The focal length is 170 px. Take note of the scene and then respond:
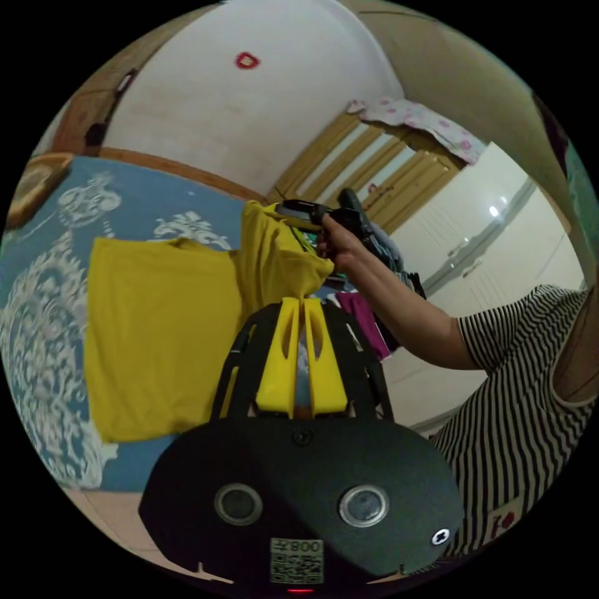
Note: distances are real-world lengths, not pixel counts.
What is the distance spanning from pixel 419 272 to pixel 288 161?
3202 mm

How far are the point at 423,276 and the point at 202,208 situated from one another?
2.204m

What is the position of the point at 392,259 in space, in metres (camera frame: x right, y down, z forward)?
(0.876, -0.448, 1.550)

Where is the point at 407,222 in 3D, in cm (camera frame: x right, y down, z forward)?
(132.0, -104.1, 183.8)

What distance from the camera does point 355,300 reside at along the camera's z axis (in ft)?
3.604

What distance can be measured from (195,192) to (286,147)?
9.423 ft

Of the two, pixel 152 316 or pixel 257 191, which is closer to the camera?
pixel 152 316

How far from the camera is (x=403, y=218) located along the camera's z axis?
1.933m

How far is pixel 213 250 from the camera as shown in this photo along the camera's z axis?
678 millimetres

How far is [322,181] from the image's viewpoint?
8.737 feet

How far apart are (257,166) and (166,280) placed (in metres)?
3.446

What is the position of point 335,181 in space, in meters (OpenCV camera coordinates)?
(0.551, -2.100, 2.521)

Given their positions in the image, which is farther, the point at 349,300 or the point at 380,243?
the point at 380,243

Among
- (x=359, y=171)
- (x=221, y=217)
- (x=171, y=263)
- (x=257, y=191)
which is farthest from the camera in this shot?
(x=257, y=191)

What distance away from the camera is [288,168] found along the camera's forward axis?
2.996 metres

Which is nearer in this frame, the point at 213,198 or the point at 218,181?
the point at 213,198

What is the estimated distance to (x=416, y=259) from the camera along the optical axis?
5.903ft

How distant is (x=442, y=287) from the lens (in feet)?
5.341

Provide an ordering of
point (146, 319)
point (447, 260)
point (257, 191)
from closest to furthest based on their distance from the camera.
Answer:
point (146, 319), point (447, 260), point (257, 191)

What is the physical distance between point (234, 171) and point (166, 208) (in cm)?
290.4

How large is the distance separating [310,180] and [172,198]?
2.899m

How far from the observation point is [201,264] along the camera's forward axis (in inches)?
22.49

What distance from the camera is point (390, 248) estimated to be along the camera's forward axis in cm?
153.6
